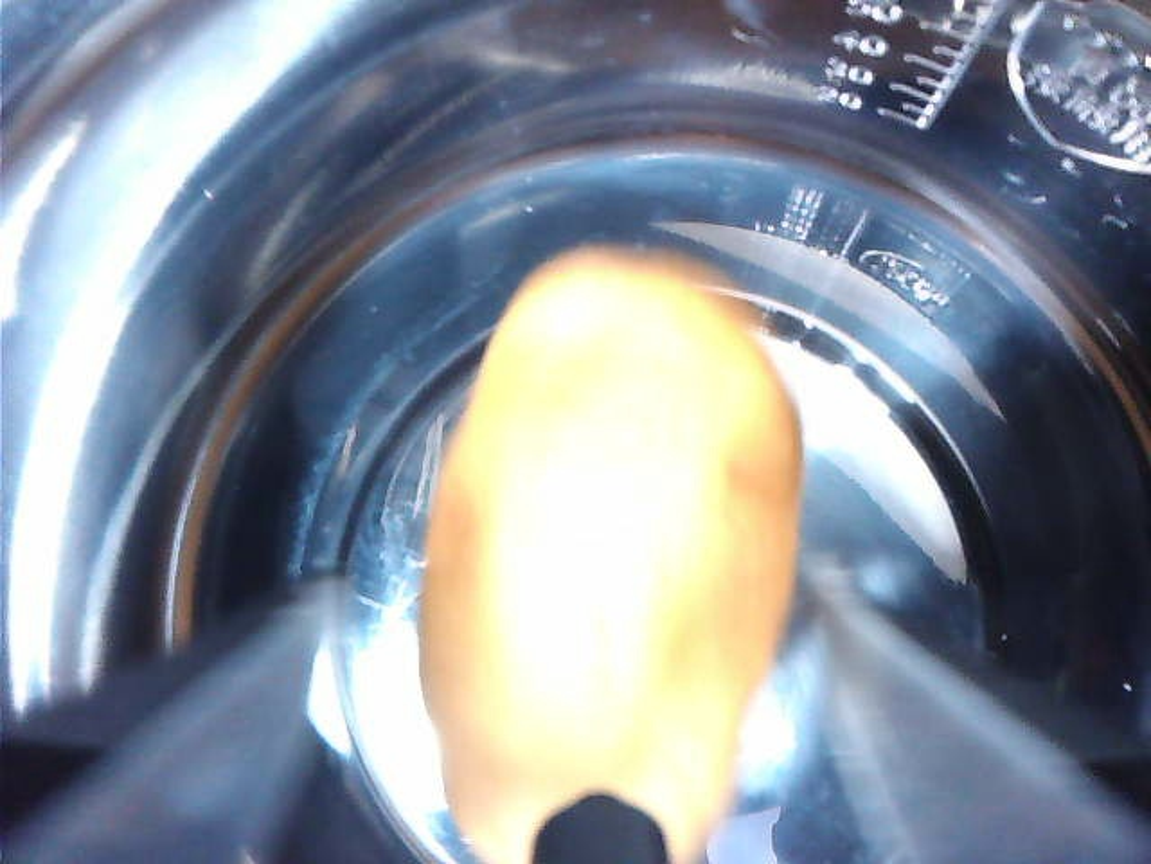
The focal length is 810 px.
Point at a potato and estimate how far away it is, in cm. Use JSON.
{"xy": [612, 596], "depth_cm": 8.8}
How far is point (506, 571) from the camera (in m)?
0.089
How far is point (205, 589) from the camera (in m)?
0.155
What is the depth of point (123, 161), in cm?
11.1
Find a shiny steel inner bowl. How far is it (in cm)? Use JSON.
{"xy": [164, 360], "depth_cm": 13.5}
